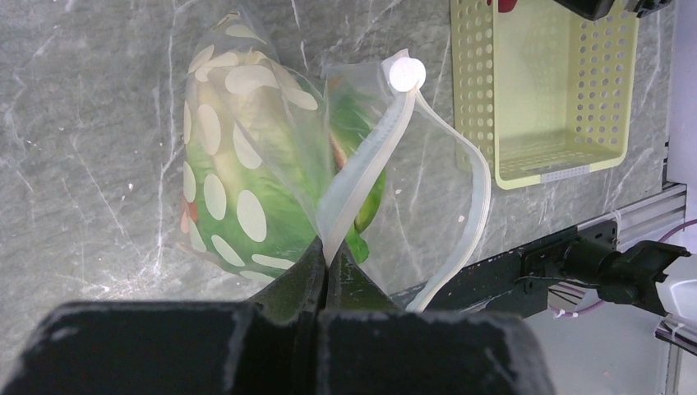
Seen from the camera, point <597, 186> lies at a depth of 565 millimetres.
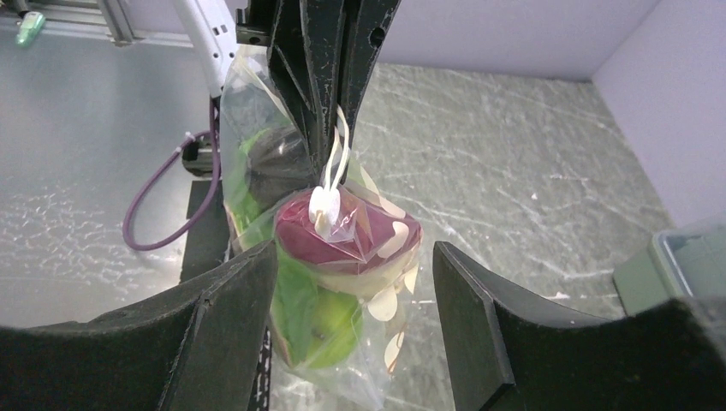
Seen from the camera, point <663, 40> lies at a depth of 716 millimetres.
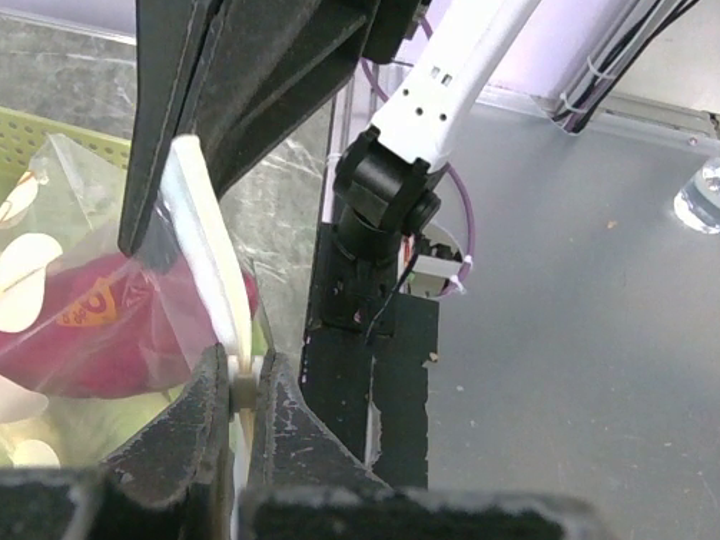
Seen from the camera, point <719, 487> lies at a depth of 596 millimetres.
